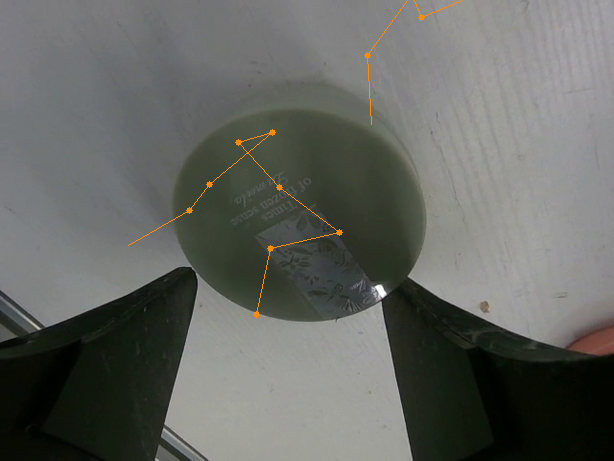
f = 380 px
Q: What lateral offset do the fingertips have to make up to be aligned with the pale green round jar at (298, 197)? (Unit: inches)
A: 0.2 in right.
